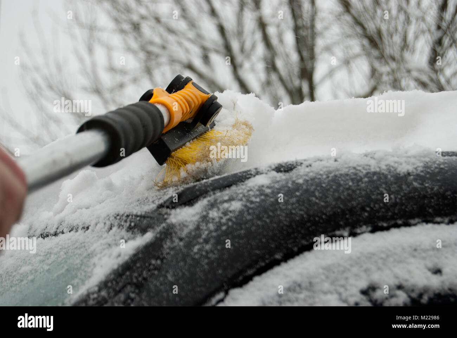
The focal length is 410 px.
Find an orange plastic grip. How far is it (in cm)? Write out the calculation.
Pixel: (180, 103)
Edge pixels: (149, 101), (210, 95)
Size in the image = √((210 − 149)² + (101 − 95)²) = 61 px
Actual size ≈ 11.4 cm
Depth = focal length × actual size / size in the image = 410 × 11.4 / 61 = 76.6 cm
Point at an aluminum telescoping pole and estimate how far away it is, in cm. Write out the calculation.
Pixel: (64, 157)
Edge pixels: (25, 175), (108, 137)
Size in the image = √((108 − 25)² + (175 − 137)²) = 91 px
Actual size ≈ 10.3 cm
Depth = focal length × actual size / size in the image = 410 × 10.3 / 91 = 46.4 cm
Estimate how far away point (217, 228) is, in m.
0.55
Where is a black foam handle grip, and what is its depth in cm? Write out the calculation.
Pixel: (127, 129)
Edge pixels: (76, 132), (162, 115)
Size in the image = √((162 − 76)² + (132 − 115)²) = 88 px
Actual size ≈ 12.2 cm
Depth = focal length × actual size / size in the image = 410 × 12.2 / 88 = 56.8 cm
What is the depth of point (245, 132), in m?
0.84
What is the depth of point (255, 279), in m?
0.51
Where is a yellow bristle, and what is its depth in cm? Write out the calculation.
Pixel: (202, 153)
Edge pixels: (154, 183), (250, 123)
Size in the image = √((250 − 154)² + (183 − 123)²) = 113 px
Actual size ≈ 21.2 cm
Depth = focal length × actual size / size in the image = 410 × 21.2 / 113 = 76.9 cm
